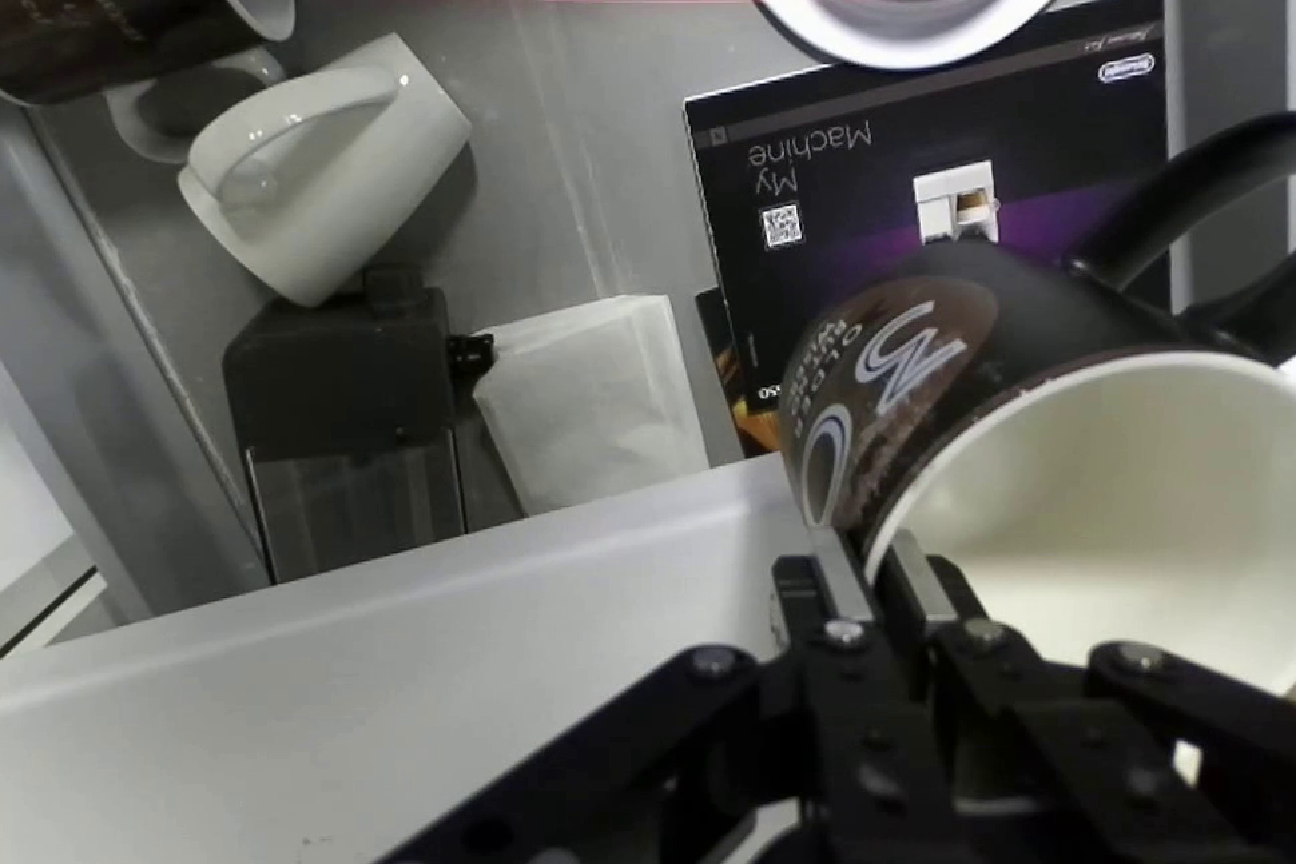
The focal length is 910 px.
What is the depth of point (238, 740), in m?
0.294
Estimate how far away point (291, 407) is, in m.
0.371
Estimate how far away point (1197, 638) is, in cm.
19.2
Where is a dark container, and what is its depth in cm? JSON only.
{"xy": [341, 369], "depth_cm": 36.9}
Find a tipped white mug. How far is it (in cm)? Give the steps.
Location: (334, 187)
Edge pixels: (228, 252), (419, 61)
Apparent size = √((419 − 228)² + (252 − 61)²) = 270 px
Physical size ≈ 10.3 cm
Distance = focal length × physical size ÷ apparent size = 910 × 10.3 ÷ 270 = 34.7 cm
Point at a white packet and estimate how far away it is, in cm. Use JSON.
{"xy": [595, 399], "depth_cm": 42.9}
